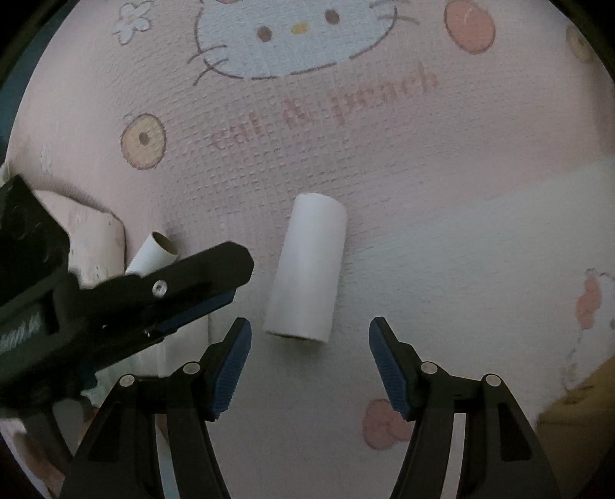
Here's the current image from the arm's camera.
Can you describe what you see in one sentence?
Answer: A white cylinder lies on pale pink fabric printed with a cartoon cat face, with black gripper fingers reaching in from the bottom and left.
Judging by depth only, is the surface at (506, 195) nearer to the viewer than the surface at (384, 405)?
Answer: Nope.
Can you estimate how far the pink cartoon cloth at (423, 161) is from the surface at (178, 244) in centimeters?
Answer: 26.8
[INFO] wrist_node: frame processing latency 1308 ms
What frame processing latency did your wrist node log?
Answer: The logged latency was 1308 ms.
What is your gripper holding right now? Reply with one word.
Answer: Nothing
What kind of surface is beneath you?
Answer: Pale pink patterned fabric
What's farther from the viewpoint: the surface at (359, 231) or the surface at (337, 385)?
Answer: surface at (359, 231)
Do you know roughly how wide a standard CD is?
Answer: About 12 centimetres
